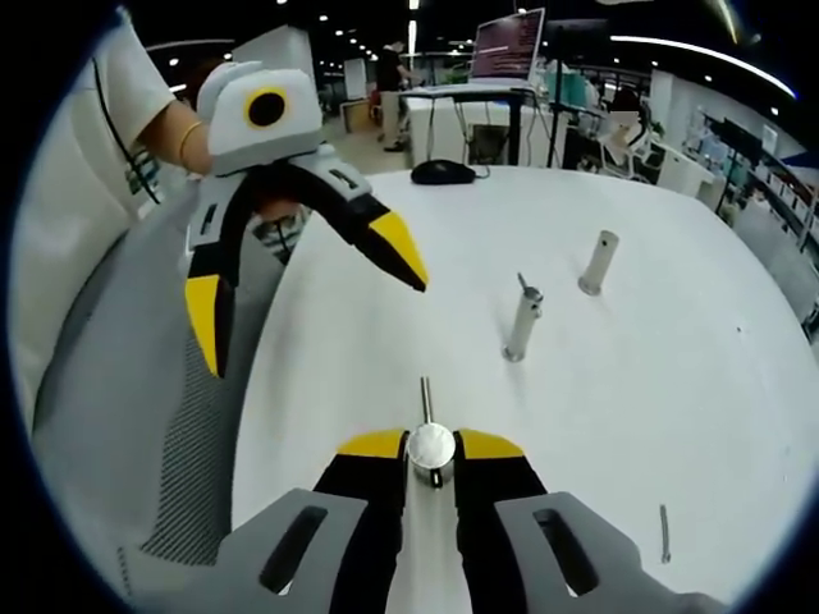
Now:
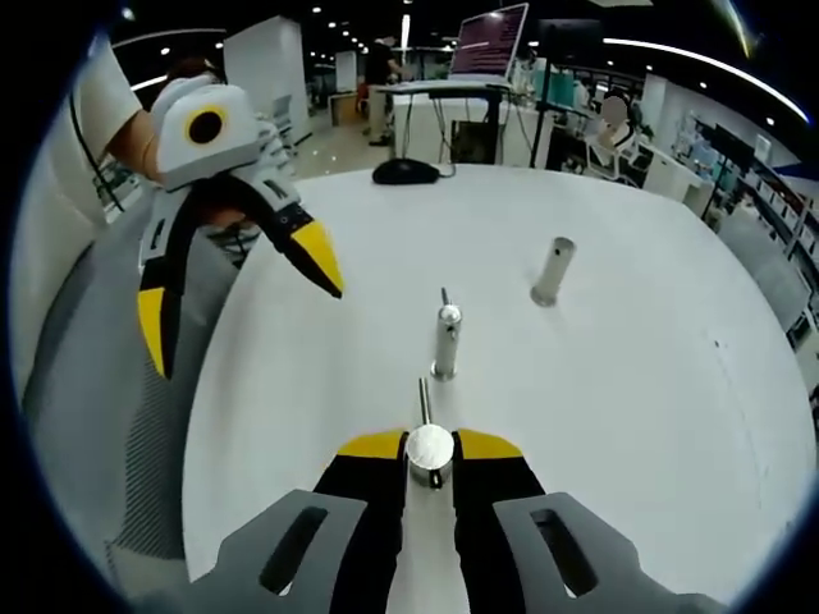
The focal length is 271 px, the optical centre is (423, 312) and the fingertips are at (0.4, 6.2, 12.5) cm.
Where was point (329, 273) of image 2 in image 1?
[413, 264]
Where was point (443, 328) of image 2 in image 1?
[526, 306]
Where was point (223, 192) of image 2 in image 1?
[280, 181]
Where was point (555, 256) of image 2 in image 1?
[601, 247]
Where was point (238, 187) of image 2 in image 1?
[299, 175]
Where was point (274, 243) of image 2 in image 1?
[342, 235]
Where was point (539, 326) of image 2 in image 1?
[588, 315]
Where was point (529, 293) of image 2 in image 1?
[576, 283]
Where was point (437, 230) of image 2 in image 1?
[483, 227]
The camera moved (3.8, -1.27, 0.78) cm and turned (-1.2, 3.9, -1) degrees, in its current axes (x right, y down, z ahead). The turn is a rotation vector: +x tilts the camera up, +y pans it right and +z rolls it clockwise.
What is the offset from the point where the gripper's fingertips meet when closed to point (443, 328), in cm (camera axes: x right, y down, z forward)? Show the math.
Match in image 1: (526, 306)
Lens distortion: too large to triangulate
Estimated depth ≈ 14.4 cm
Right of the camera = (x − centre x) × depth ÷ focal length = (443 − 423) × 14.4 ÷ 271 = 1.1 cm
Down from the camera = (y − centre y) × depth ÷ focal length = (328 − 312) × 14.4 ÷ 271 = 0.9 cm
Offset = (right, down, depth) − fingertips = (1.1, 0.9, 14.4) − (0.4, 6.2, 12.5) = (0.7, -5.3, 1.9) cm
Would closing now pinch that exact spot? no
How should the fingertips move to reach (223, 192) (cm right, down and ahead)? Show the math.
Match in image 1: (280, 181)
Lens distortion: too large to triangulate
Estimated depth ≈ 14.2 cm
Right of the camera ≈ -14.4 cm
Down from the camera ≈ -8.6 cm
Offset = (right, down, depth) − fingertips = (-14.4, -8.6, 14.2) − (0.4, 6.2, 12.5) = (-14.8, -14.8, 1.7) cm
Would closing now pinch that exact spot? no
